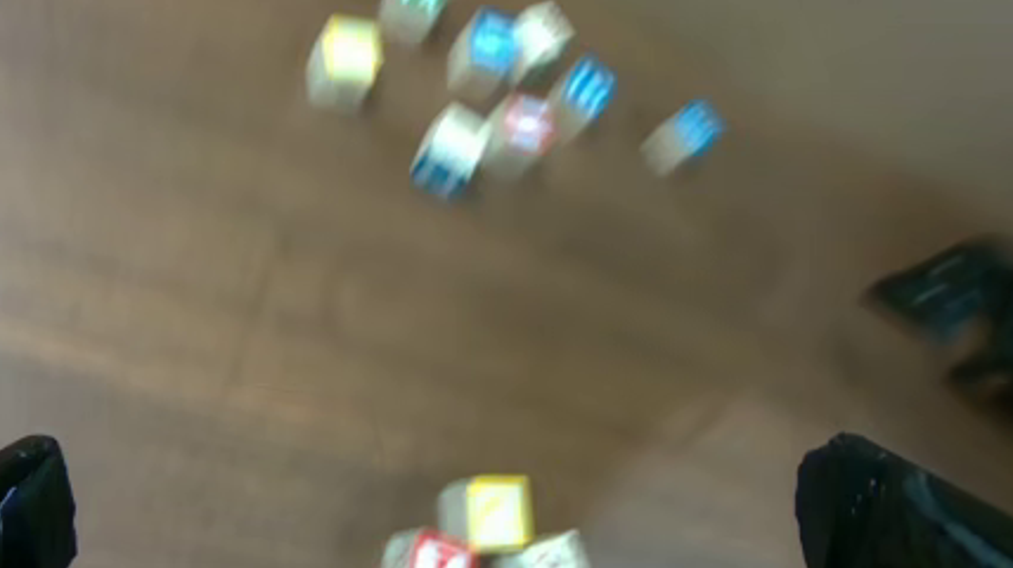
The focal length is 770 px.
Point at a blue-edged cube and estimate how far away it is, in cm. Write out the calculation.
Location: (481, 60)
Edges: (464, 93), (503, 15)
Apparent size = sqrt((503 - 464)^2 + (93 - 15)^2) = 87 px
True size: about 5.6 cm
Depth = focal length * true size / apparent size = 770 * 5.6 / 87 = 49.6 cm
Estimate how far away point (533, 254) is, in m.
0.466
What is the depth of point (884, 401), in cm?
56.0
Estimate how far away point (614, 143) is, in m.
0.544
